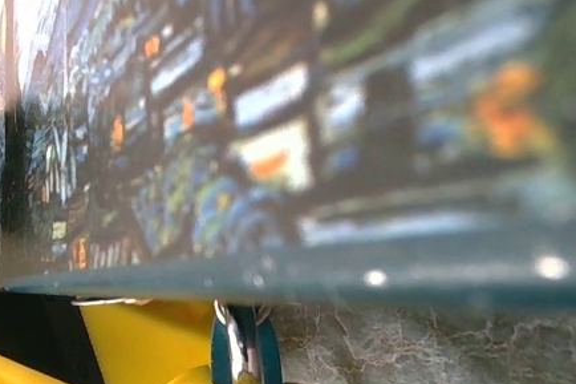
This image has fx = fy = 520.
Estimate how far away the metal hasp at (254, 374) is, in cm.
8.5
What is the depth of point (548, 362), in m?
0.09
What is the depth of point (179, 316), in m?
0.14
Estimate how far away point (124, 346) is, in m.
0.14
